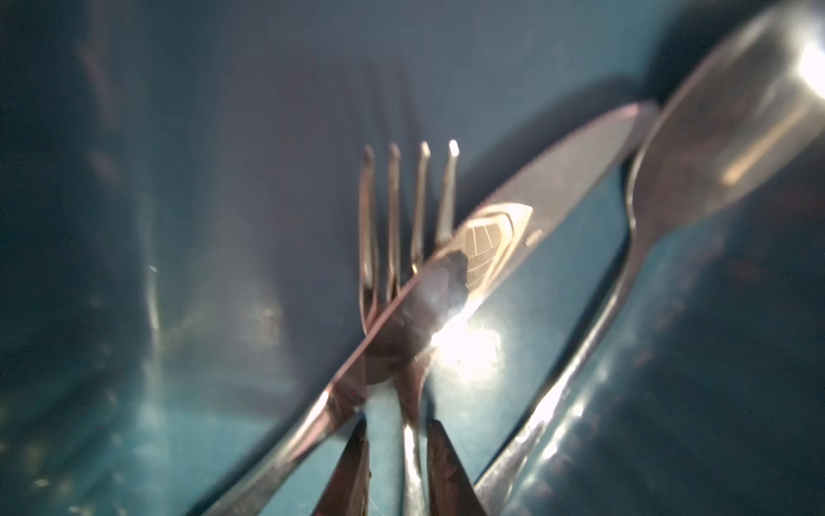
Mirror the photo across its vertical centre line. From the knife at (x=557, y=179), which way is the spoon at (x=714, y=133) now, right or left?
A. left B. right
A.
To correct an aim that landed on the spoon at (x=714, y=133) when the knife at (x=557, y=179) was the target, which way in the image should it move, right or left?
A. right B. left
B.
